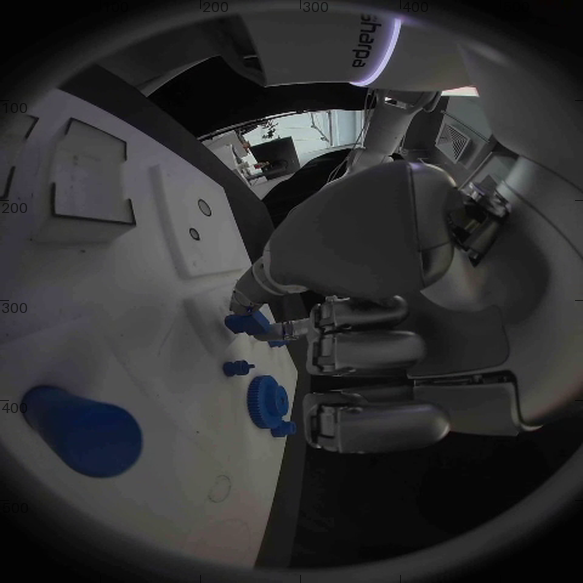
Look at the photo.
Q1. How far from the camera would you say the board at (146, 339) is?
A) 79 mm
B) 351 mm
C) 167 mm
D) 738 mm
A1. A

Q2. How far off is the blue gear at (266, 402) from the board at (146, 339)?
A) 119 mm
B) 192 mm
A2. A

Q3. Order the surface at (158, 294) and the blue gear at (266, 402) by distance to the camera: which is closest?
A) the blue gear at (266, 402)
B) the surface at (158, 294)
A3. B

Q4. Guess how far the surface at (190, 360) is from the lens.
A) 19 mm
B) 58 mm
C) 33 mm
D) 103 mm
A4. D

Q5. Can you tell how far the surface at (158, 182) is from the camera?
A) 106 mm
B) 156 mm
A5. A

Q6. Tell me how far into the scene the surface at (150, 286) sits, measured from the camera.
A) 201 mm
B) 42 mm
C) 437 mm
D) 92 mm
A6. D

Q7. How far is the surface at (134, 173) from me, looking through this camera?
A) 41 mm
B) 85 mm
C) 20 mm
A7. B

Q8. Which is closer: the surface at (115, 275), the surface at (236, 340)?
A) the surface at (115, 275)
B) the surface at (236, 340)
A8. A

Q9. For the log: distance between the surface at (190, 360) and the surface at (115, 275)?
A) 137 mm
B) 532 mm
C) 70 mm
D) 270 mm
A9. C

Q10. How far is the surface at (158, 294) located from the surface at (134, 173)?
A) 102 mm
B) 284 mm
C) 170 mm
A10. A

